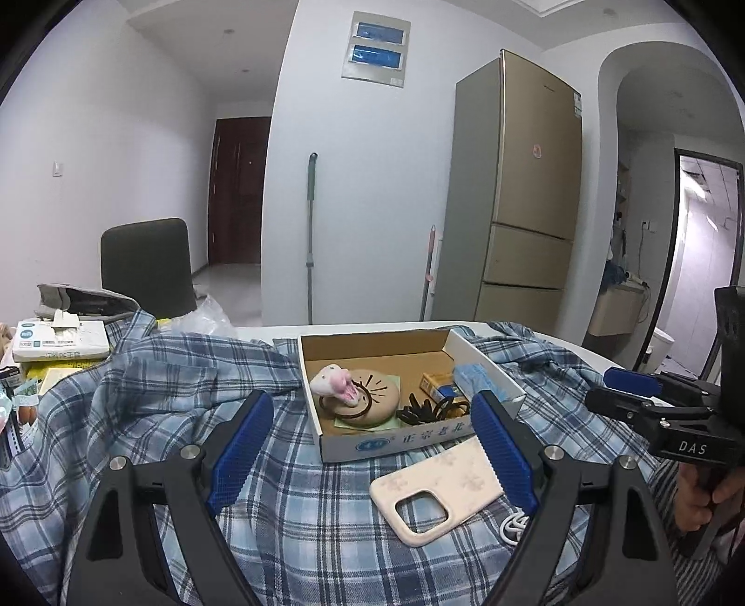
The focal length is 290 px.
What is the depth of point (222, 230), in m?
3.515
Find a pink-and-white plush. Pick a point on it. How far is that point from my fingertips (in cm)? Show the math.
Where the fingertips would meet: at (371, 389), depth ≈ 13.1 cm
Pink-and-white plush: at (332, 380), depth ≈ 27.6 cm
Ahead = object depth - fingertip depth = 27.6 - 13.1 = 14.5 cm
Right of the fingertips ≈ -3.9 cm
Down from the fingertips ≈ 3.0 cm
Straight-line distance = sqrt(ahead^2 + right^2 + down^2) = sqrt(14.5^2 + (-3.9)^2 + 3.0^2) = 15.3 cm
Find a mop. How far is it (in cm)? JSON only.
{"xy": [309, 233], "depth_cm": 134.2}
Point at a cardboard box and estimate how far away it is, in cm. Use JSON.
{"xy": [382, 441], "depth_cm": 23.7}
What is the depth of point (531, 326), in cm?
124.9
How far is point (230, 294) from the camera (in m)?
2.739
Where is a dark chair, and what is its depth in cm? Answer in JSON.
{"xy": [146, 266], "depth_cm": 73.5}
